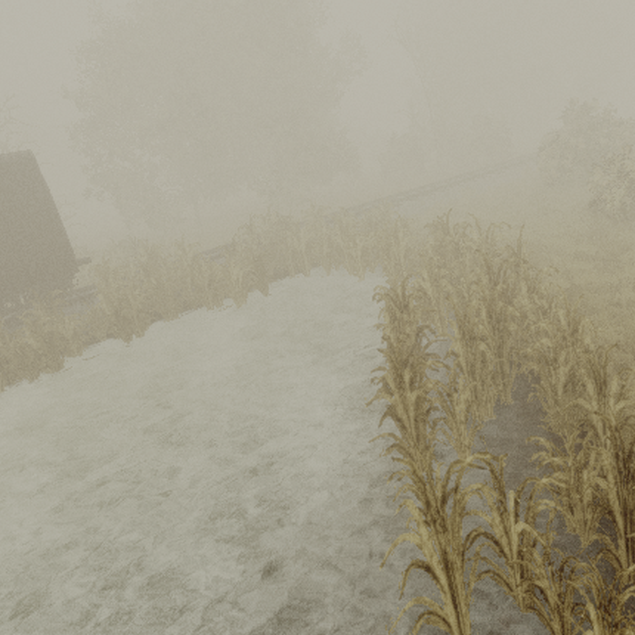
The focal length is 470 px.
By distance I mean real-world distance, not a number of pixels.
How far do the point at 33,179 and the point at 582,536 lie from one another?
16.0 metres

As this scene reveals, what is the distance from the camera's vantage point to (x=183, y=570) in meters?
5.96

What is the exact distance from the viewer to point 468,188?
21317mm

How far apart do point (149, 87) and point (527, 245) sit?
25.3 m

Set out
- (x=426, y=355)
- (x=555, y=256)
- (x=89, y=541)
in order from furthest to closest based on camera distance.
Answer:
(x=555, y=256)
(x=426, y=355)
(x=89, y=541)

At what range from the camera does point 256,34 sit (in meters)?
23.5

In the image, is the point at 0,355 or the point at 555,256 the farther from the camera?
the point at 0,355

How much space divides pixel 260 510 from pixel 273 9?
26058mm

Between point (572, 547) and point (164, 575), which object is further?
point (164, 575)

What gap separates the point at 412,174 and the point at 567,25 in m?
22.8

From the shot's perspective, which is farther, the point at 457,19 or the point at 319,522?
the point at 457,19

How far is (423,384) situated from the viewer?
583cm

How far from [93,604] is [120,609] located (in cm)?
40

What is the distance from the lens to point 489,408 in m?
6.96

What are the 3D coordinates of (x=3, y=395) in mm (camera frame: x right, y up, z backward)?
(-7750, -1876, -12494)

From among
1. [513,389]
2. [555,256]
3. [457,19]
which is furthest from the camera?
[457,19]

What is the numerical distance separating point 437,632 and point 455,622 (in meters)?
0.34

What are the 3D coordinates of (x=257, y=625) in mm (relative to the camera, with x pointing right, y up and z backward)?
(-581, -3094, -5037)

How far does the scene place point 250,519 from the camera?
21.2 ft

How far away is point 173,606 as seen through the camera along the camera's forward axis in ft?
18.2

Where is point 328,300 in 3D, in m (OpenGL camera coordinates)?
(0.36, 0.53, -13.71)

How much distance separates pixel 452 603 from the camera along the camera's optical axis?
13.5 feet
